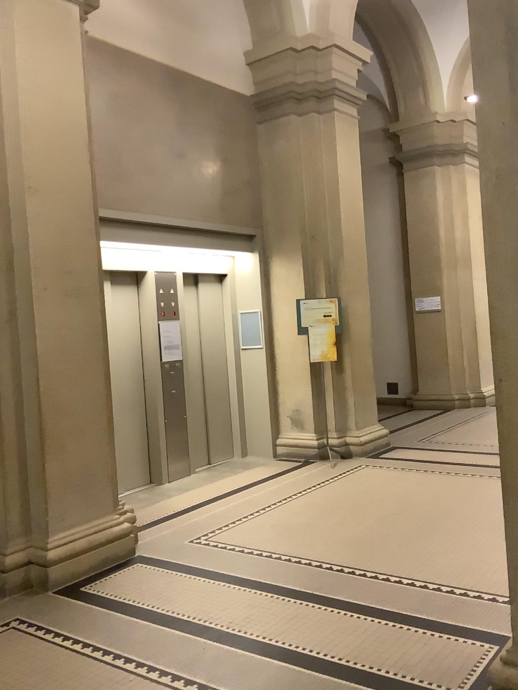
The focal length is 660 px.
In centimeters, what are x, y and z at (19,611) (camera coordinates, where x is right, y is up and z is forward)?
(-138, -153, 389)

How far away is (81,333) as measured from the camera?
461 cm

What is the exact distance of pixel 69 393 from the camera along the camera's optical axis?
14.8ft

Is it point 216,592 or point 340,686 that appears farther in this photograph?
point 216,592

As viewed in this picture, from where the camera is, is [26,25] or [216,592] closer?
[216,592]

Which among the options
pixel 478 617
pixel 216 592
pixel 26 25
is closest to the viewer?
pixel 478 617

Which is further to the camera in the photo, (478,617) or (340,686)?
(478,617)

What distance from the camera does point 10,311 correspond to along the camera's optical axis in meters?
4.31

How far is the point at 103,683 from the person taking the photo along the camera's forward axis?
3.04 meters

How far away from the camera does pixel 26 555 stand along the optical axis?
4245 millimetres

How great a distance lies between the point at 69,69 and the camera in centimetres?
465

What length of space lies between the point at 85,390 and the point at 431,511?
270cm

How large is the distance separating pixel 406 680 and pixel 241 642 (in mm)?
843

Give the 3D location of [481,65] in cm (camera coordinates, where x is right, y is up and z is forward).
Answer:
(82, 102, 240)

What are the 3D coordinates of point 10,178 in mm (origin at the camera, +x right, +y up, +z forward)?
(-1596, 1071, 4222)

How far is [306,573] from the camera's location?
4.10 meters

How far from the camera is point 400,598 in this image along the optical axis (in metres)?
3.66

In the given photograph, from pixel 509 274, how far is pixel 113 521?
131 inches

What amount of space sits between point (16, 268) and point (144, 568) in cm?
212

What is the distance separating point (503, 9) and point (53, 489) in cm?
376

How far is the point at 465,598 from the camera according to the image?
141 inches

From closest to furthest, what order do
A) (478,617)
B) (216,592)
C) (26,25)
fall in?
(478,617)
(216,592)
(26,25)

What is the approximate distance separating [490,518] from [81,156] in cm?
390
